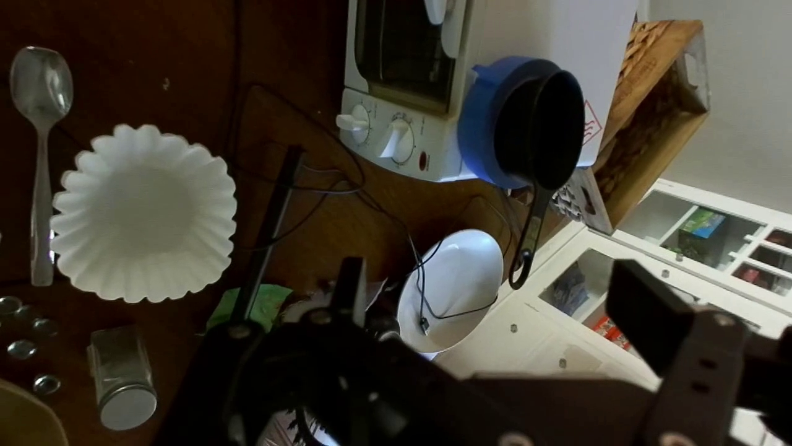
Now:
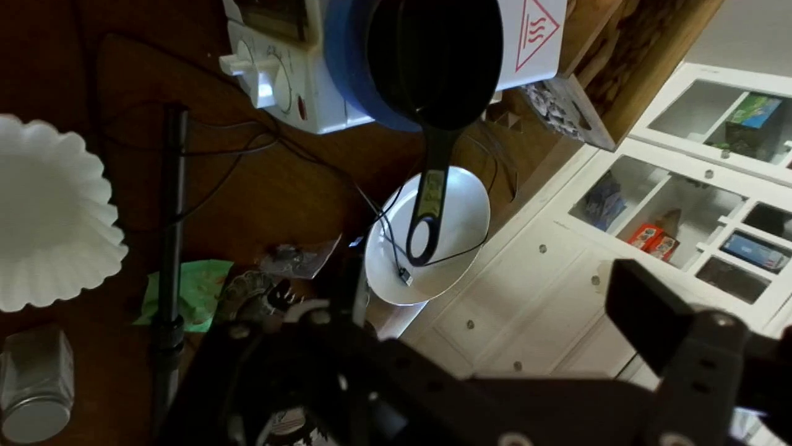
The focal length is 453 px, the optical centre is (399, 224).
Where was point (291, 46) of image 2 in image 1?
[427, 114]
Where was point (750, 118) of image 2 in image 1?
[699, 229]
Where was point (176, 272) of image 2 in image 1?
[255, 290]
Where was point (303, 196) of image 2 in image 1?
[359, 239]
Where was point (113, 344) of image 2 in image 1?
[173, 354]
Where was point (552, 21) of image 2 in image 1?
[598, 124]
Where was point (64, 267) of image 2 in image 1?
[172, 271]
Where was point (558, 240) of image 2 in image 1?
[528, 321]
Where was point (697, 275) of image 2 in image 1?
hidden
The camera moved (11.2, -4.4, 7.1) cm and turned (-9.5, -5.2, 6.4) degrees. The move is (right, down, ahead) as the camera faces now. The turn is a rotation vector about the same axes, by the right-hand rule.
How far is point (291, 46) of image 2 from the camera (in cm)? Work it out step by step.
Match in image 1: (427, 114)
Lens distortion: small
Without the rotation = (427, 114) rotated by (9.5, 5.2, -6.4) degrees = (454, 24)
Disparity in x = 454 - 291 = 163 px
Pixels from centre = 454 - 399 = 55 px
Depth = (focal length × move right - pixels from centre × move ahead) / disparity = (453 × 11.2 - 55 × 7.1) / 163 = (5073.6 - 390.5) / 163 = 4683.1 / 163 = 28.7 cm
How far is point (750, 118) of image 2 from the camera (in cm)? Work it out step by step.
Match in image 1: (699, 229)
Lens distortion: small
Without the rotation = (699, 229) rotated by (9.5, 5.2, -6.4) degrees = (763, 112)
Disparity in x = 763 - 750 = 13 px
Pixels from centre = 763 - 399 = 364 px
Depth = (focal length × move right - pixels from centre × move ahead) / disparity = (453 × 11.2 - 364 × 7.1) / 13 = (5073.6 - 2584.4) / 13 = 2489.2 / 13 = 191.5 cm
